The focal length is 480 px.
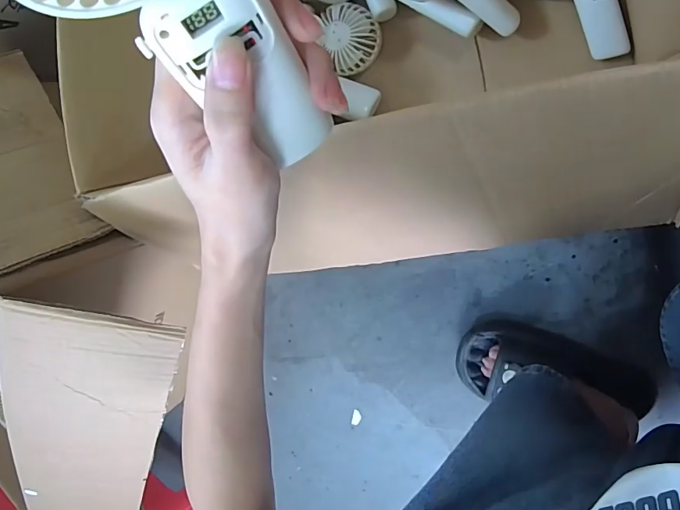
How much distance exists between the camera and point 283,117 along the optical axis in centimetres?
19.8

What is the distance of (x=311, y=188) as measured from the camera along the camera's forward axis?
0.328 metres

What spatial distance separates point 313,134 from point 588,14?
369 mm

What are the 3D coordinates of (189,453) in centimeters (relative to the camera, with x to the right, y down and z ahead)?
(-10.5, 13.0, 29.0)

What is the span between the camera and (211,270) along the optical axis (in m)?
0.242

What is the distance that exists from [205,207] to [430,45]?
408 millimetres

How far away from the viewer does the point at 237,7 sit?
148 mm

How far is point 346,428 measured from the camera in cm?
75.0

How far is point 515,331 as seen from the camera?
23.11 inches

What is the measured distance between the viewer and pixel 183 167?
0.196 metres

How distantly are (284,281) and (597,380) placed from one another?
45.7 cm

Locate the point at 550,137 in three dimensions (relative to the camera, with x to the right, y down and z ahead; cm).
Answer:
(12.0, -6.8, 25.2)

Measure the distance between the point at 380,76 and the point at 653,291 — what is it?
42.7cm

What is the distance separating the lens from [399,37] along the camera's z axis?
1.726ft

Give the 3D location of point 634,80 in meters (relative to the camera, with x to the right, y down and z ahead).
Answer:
(0.145, -0.089, 0.198)

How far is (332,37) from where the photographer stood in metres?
0.522
